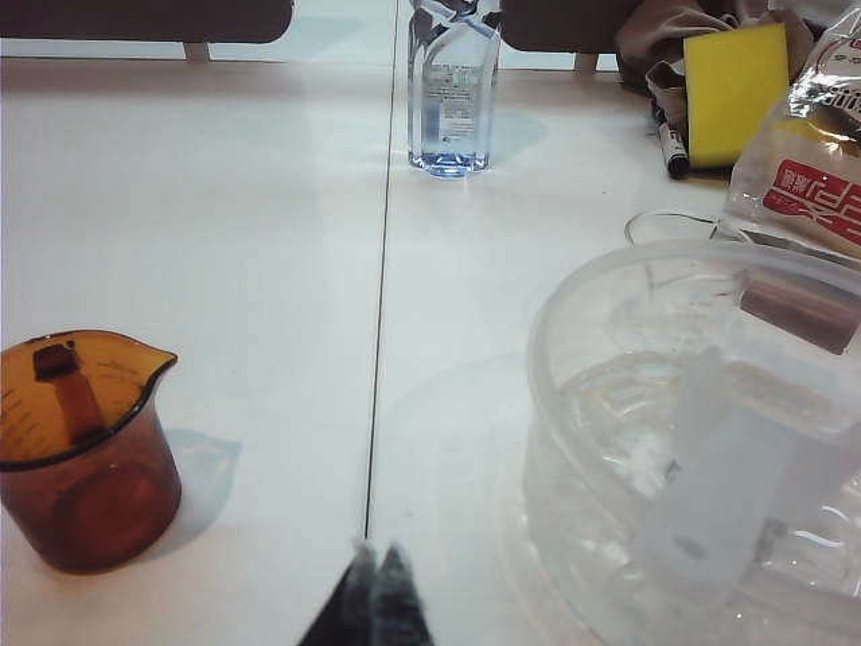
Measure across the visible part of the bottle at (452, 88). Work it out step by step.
Actual size ≈ 6.0 cm
Endpoints: (408, 87), (494, 89)
Size in pixels = √((494 − 408)² + (89 − 87)²) = 86 px
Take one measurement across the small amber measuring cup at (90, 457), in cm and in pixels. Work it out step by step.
Actual size ≈ 8.0 cm
Endpoints: (90, 330), (90, 571)
Size in pixels = 571 − 330 = 241 px
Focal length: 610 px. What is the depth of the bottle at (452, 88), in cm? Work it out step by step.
Distance from the camera = focal length × actual size ÷ size in pixels = 610 × 6.0 ÷ 86 = 42.6 cm
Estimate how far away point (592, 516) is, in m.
0.21
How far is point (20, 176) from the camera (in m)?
0.42
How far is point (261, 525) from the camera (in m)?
0.22
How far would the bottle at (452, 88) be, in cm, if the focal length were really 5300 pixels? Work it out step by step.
Distance from the camera = focal length × actual size ÷ size in pixels = 5300 × 6.0 ÷ 86 = 369.8 cm
